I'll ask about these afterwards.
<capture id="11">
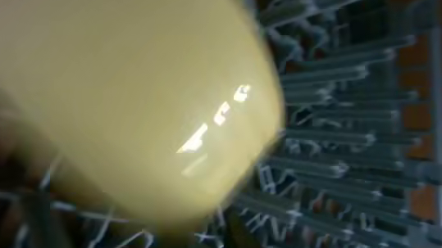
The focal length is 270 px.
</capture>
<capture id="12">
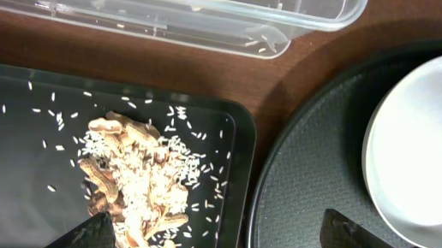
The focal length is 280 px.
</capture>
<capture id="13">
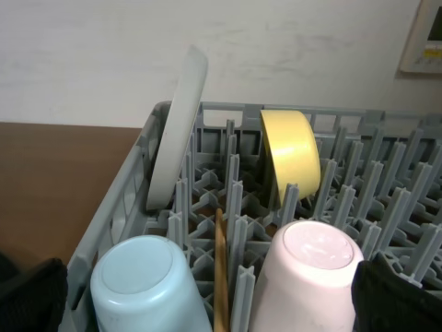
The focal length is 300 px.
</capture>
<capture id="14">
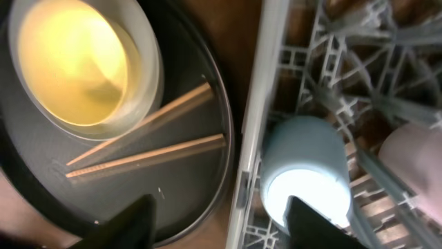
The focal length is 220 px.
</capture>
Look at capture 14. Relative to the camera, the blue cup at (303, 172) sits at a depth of 0.14 m.
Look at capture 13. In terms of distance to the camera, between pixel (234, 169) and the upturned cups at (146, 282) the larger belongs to pixel (234, 169).
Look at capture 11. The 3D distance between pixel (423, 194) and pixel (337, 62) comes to 0.26 m.
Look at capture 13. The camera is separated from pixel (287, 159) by 0.31 m.
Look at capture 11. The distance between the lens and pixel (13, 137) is 0.13 m.
